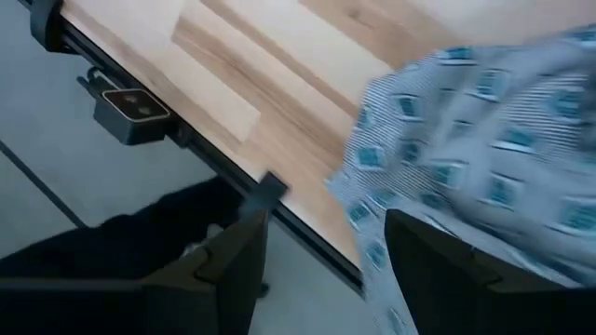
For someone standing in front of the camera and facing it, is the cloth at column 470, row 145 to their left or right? Left
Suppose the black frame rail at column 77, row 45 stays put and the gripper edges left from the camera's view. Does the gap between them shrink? Yes
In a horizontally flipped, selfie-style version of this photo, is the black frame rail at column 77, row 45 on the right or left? Right
